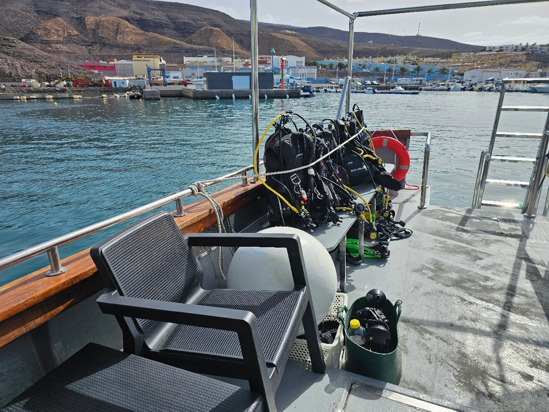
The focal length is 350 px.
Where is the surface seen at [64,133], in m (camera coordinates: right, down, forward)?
(-11.29, -3.91, 18.79)

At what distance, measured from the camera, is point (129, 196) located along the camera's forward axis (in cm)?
854

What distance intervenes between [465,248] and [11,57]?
95.7 m

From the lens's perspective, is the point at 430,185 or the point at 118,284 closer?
the point at 118,284

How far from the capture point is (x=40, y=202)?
26.7 feet

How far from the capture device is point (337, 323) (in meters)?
2.03

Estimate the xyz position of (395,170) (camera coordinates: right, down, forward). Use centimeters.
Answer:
(167, -50, 482)

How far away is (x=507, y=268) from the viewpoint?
2.90 metres

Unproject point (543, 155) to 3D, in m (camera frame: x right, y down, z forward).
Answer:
(2.88, -0.54, 3.75)

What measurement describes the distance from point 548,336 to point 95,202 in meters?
8.39

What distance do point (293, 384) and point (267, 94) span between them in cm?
4608

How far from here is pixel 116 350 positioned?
1210mm

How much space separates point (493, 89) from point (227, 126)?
6085 cm

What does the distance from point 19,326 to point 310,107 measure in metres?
32.6

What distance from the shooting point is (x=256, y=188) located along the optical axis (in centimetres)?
281

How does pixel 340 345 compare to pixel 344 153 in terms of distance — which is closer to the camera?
pixel 340 345

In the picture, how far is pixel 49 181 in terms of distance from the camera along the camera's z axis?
9.86 m

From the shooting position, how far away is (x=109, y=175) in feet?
34.4

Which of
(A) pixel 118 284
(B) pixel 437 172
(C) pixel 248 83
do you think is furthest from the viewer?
(C) pixel 248 83

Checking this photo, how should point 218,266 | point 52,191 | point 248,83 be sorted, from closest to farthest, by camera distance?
point 218,266 < point 52,191 < point 248,83

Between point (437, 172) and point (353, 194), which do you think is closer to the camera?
point (353, 194)

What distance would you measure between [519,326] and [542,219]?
2.21 metres

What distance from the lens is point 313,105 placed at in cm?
3406
